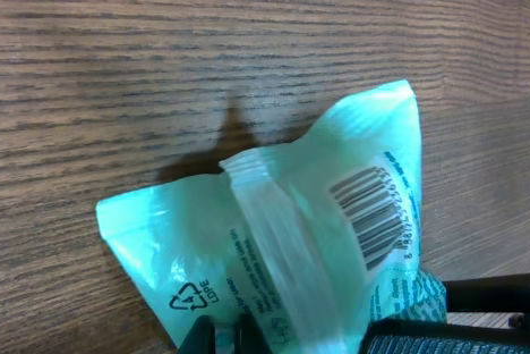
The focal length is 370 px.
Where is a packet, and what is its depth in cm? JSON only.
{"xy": [278, 239], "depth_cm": 8.7}
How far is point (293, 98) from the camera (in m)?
0.119
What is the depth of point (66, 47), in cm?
8.3
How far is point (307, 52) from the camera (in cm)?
12.0
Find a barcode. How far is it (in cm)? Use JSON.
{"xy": [364, 193], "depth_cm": 8.9}
